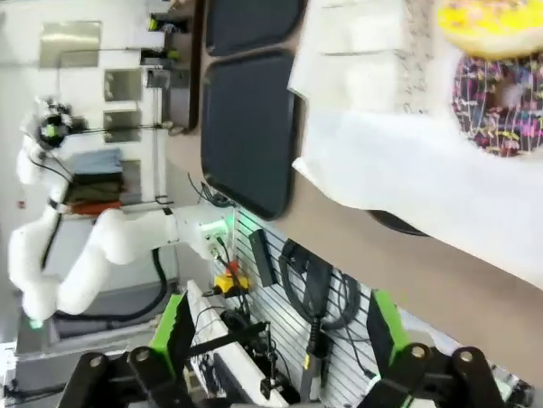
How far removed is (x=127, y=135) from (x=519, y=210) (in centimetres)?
407.1

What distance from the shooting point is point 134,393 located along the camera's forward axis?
94 mm

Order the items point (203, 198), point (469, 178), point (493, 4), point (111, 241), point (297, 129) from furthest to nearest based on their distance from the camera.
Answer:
point (203, 198)
point (111, 241)
point (297, 129)
point (469, 178)
point (493, 4)

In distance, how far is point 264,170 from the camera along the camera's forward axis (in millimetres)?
524

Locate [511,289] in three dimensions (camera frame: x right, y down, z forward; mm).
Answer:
(201, 70, 214)

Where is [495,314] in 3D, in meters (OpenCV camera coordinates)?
(0.196, 0.096, 0.227)

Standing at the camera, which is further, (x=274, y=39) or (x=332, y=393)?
(x=332, y=393)

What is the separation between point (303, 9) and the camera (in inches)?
15.54

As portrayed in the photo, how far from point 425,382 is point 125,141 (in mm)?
4115

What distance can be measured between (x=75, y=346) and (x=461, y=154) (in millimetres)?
4296

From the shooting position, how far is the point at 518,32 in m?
0.13

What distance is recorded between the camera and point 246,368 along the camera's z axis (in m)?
0.93

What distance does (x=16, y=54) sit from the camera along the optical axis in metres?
2.77

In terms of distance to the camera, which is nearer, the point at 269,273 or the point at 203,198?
the point at 269,273

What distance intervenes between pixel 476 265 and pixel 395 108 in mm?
153

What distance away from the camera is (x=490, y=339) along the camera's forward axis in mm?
230

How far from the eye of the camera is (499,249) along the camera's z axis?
0.683ft

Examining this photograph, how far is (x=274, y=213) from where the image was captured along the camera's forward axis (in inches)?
19.81

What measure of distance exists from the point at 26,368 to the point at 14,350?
0.36m

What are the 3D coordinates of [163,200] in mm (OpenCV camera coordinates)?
(-1392, -48, 4087)

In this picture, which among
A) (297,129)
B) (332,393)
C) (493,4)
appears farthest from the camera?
(332,393)

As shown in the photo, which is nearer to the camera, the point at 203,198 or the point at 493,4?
the point at 493,4

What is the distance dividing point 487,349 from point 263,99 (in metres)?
0.46
